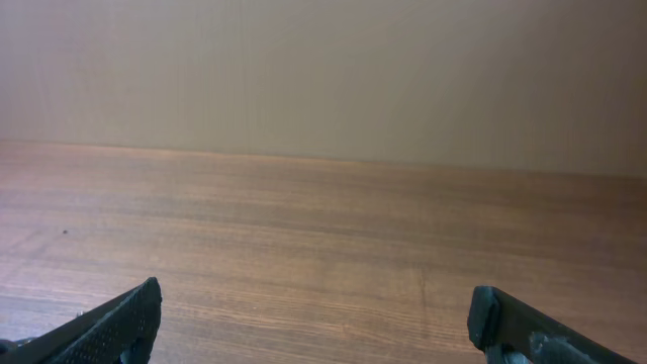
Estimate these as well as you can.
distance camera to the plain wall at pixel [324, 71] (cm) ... 56.0
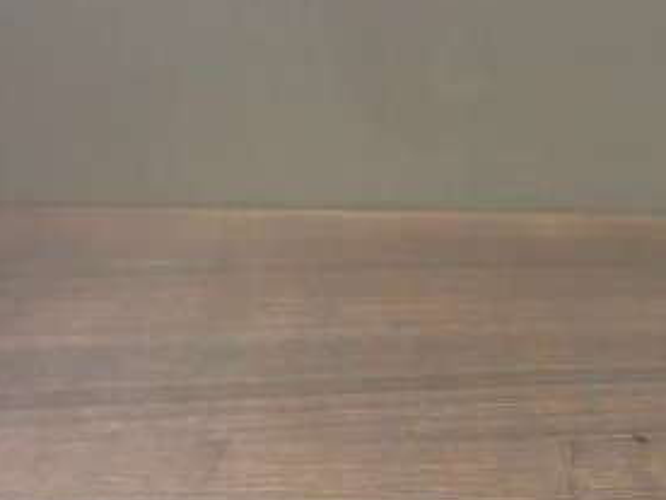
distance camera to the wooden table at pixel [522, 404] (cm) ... 39.5
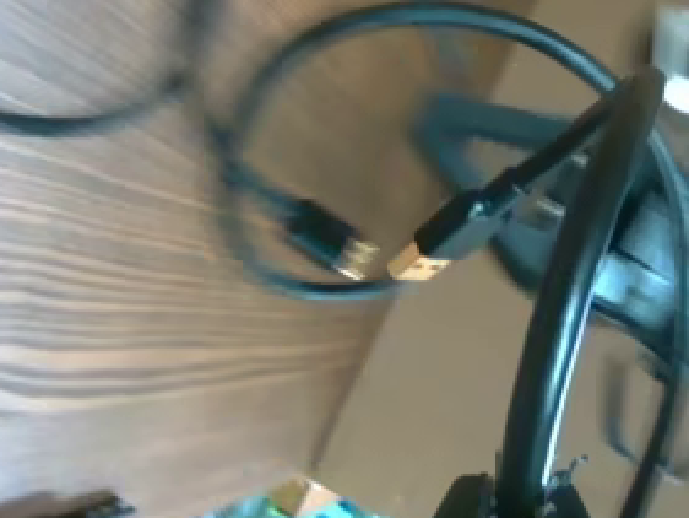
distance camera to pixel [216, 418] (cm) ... 70.5
